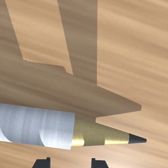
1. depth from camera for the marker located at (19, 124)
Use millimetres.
103 mm
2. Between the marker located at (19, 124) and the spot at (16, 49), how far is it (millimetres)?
30 mm
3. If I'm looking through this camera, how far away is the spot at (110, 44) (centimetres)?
10.4 cm
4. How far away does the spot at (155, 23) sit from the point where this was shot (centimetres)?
10.0 cm
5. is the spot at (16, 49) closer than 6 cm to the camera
No
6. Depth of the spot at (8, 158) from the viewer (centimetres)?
12.9 cm
